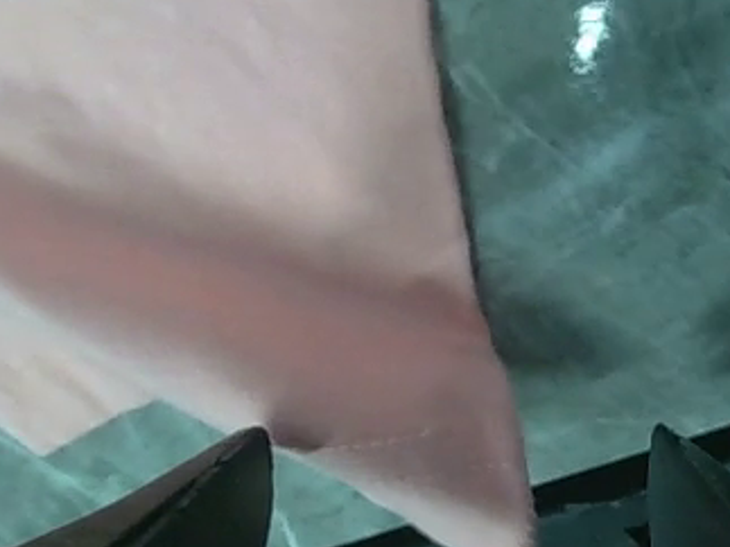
Which sits further from the lens, the spot at (30, 172) or the spot at (701, 254)? The spot at (30, 172)
What distance is the spot at (584, 410) from the camera at? (in inches) Approx. 6.7 inches
The spot at (609, 220) further away than the spot at (276, 543)? (yes/no) No
Give the depth of the spot at (658, 98) relative to the camera. (in inches) Approx. 4.8 inches
the camera and the spot at (475, 134) less than 3.5 inches apart? (yes/no) No
Checking: how far is the spot at (276, 543) from the spot at (30, 172)? (in inches) Approx. 5.0 inches
